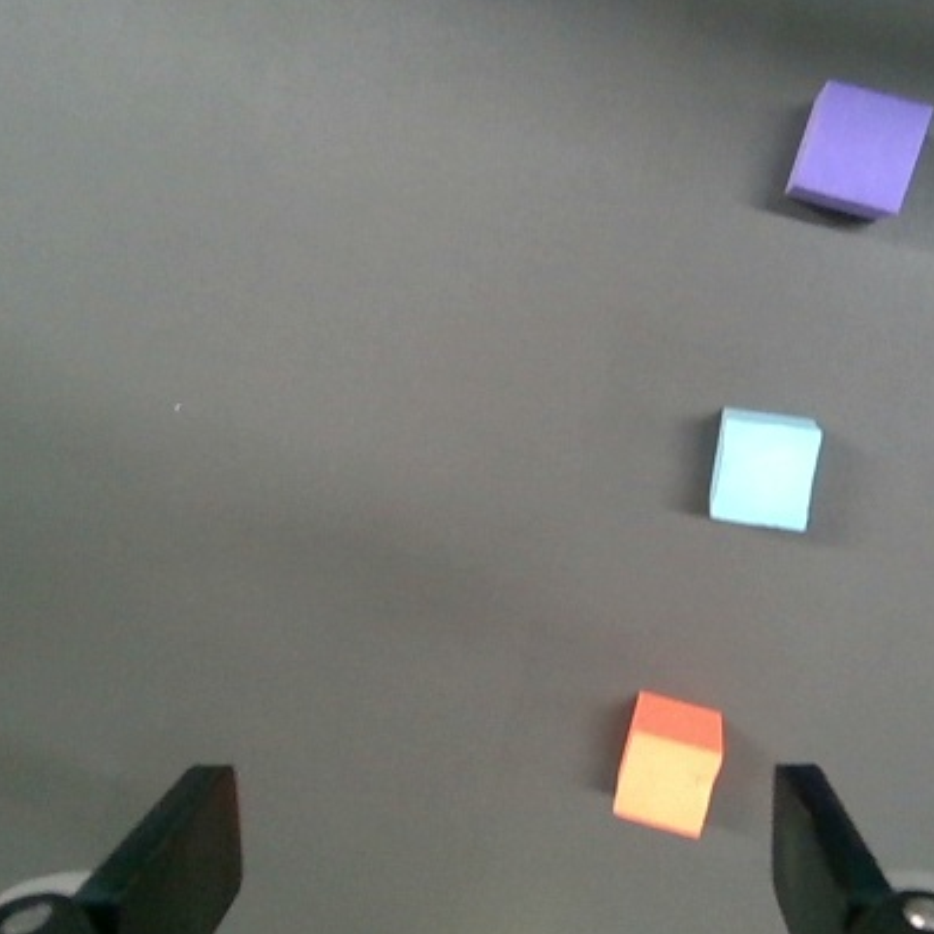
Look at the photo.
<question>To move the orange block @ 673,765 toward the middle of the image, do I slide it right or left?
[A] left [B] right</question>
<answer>[A] left</answer>
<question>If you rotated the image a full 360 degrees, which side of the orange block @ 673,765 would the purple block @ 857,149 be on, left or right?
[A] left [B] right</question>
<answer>[B] right</answer>
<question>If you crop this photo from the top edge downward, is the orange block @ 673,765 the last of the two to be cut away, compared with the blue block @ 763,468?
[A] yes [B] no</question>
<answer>[A] yes</answer>
